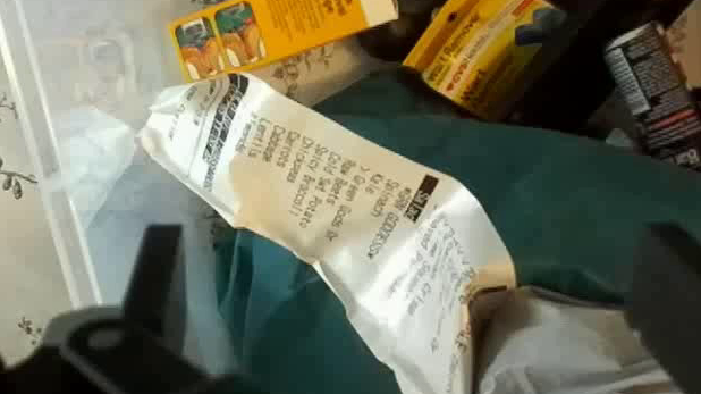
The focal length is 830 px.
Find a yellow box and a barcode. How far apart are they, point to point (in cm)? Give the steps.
Yellow box: at (324, 2), depth ≈ 47.6 cm
Barcode: at (627, 82), depth ≈ 47.9 cm
Offset across the image ≈ 18.0 cm
Depth offset = 47.9 − 47.6 = 0.3 cm
Straight-line distance = √(offset across the image² + depth offset²) = √(18.0² + 0.3²) = 18.0 cm
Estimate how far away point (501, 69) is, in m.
0.52
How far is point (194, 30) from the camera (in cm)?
49.3
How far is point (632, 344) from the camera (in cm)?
27.3
